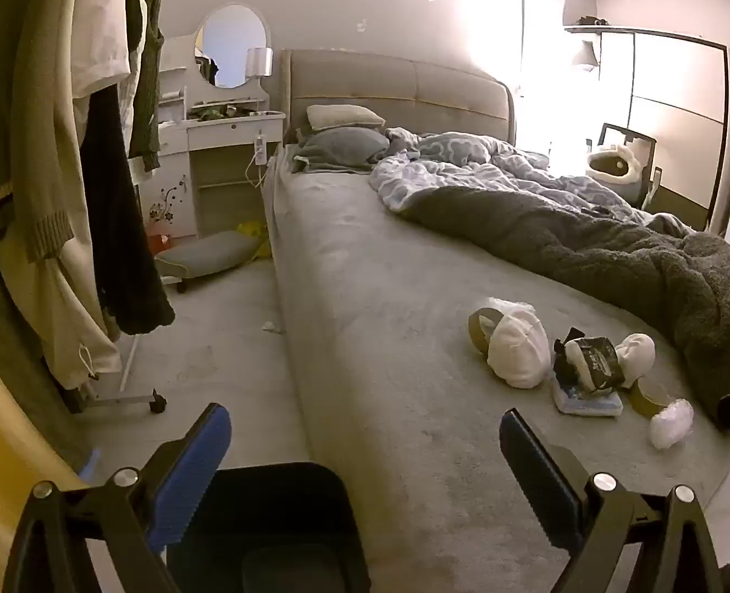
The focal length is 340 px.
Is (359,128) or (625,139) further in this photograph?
(625,139)

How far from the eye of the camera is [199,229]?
63.92 inches

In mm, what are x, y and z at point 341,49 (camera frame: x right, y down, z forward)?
(-135, -1437, 1575)

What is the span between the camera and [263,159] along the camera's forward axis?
1.489 meters

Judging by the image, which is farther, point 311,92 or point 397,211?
point 311,92

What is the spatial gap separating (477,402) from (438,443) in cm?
5.5

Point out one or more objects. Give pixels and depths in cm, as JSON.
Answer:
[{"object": "black bin", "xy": [269, 553], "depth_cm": 43.9}, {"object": "white wad", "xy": [516, 347], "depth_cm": 27.8}, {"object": "packet", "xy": [591, 364], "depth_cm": 24.7}]

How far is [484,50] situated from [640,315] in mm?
2257

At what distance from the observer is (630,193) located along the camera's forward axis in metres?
1.452

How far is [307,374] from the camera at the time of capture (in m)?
0.566

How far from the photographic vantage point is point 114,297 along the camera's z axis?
521 mm

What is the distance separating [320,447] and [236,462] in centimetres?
32.1

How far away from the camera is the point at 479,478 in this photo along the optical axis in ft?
0.692

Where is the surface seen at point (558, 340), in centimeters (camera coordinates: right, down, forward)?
(21.4, 4.6, 32.7)

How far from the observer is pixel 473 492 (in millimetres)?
203

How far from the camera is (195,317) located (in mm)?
1094

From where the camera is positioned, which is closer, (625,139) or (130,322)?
(130,322)

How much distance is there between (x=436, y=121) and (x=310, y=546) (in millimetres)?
2025
